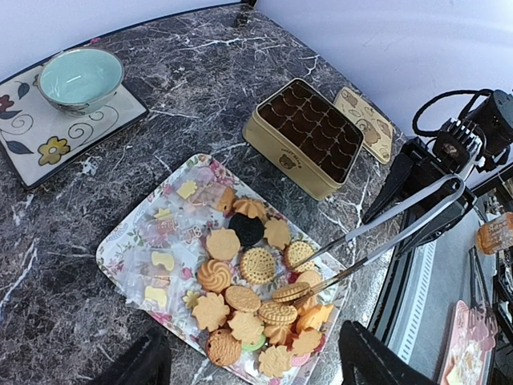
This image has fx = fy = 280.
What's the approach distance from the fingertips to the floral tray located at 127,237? 0.185 meters
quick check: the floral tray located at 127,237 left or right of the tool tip Left
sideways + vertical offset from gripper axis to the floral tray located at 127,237 Left: 0.145 meters, down: 0.078 meters
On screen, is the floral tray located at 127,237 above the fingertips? Yes
